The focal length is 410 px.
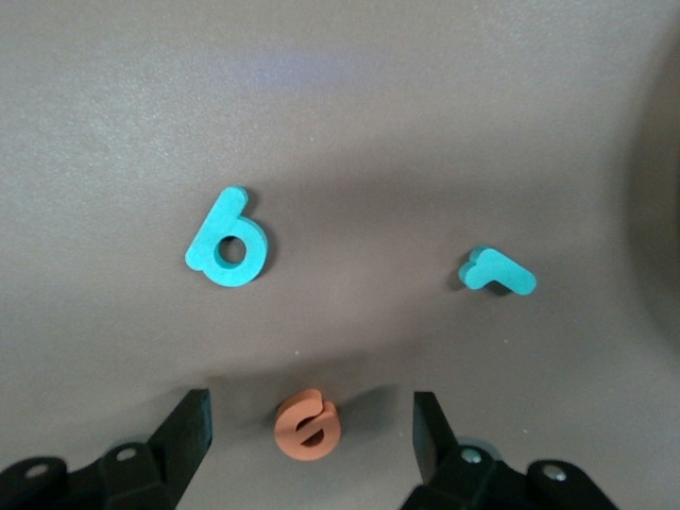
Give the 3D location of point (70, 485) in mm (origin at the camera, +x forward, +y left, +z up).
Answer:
(104, 69, -58)

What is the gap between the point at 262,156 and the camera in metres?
0.144

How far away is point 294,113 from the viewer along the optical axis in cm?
14.2

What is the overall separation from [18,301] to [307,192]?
0.372 ft

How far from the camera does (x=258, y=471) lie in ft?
0.555

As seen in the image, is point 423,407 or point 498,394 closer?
point 423,407

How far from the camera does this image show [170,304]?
0.501 ft

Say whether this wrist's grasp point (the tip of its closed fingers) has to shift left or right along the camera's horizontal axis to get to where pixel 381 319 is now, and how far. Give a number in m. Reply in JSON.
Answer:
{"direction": "right", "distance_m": 0.026}

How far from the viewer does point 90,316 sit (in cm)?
15.2

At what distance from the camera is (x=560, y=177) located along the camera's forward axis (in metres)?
0.152

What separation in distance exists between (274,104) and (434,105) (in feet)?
0.182

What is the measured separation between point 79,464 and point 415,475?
138 mm

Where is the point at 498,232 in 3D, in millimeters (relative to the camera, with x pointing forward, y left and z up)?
(155, -59, 9)

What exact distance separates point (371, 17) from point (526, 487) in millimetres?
147

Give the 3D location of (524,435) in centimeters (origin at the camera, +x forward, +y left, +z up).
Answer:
(17.3, -7.7, -7.6)

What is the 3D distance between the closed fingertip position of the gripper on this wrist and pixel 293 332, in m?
0.032

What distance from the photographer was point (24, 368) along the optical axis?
15.5 centimetres

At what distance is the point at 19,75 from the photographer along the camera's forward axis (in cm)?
13.5

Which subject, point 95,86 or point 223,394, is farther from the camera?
point 223,394

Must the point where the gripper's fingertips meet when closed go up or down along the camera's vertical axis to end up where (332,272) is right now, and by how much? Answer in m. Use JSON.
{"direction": "up", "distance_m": 0.054}

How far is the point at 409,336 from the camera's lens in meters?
0.161

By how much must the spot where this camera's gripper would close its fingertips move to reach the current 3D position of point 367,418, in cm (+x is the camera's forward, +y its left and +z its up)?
(0.3, -2.1, -0.6)

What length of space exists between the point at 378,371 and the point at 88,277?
114 millimetres

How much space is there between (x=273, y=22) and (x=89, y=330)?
5.08 inches

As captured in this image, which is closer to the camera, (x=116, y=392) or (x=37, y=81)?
(x=37, y=81)
